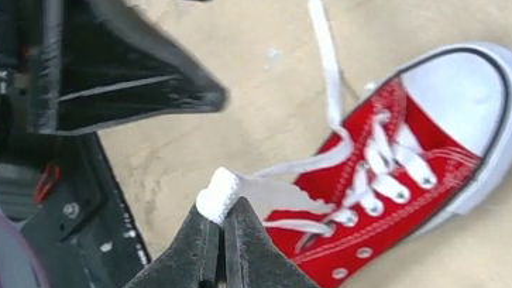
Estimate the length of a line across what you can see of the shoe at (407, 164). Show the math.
Physical size ≈ 8.4 cm
Endpoints: (362, 102), (447, 218)
Apparent size = √((447 − 362)² + (218 − 102)²) = 144 px
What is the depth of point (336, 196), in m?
0.37
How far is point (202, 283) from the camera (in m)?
0.09
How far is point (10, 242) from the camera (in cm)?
60.8
